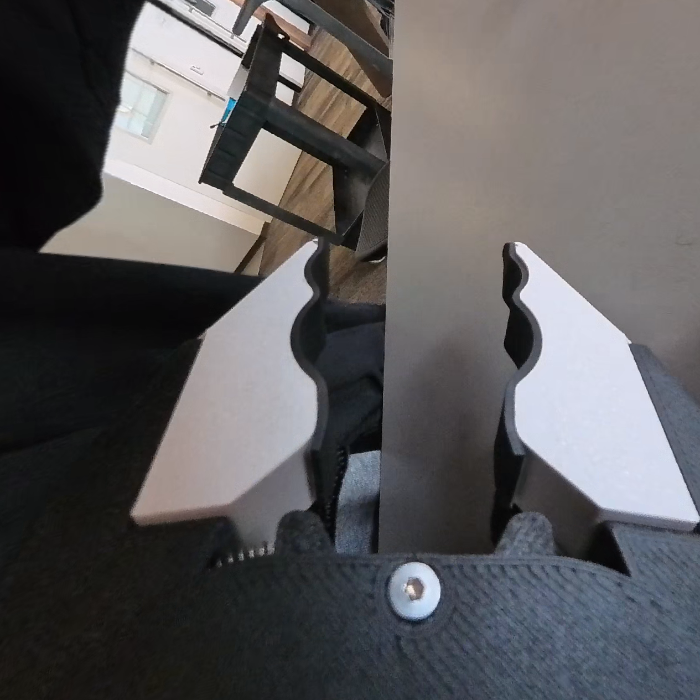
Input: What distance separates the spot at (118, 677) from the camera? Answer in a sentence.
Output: The distance from the camera to the spot at (118, 677) is 5.3 cm.
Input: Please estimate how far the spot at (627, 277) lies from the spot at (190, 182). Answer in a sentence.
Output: Measured in 3D, the distance from the spot at (627, 277) to the spot at (190, 182) is 437.3 cm.
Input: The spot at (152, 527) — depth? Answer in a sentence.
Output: The estimated depth of the spot at (152, 527) from the camera is 6.9 cm.
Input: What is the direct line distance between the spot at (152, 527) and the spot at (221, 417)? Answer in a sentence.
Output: The segment joining the spot at (152, 527) and the spot at (221, 417) has a length of 1.8 cm.
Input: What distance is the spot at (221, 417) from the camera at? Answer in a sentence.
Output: The spot at (221, 417) has a depth from the camera of 8.1 cm.
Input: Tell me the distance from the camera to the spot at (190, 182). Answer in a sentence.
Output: The spot at (190, 182) lies at roughly 397.2 cm from the camera.
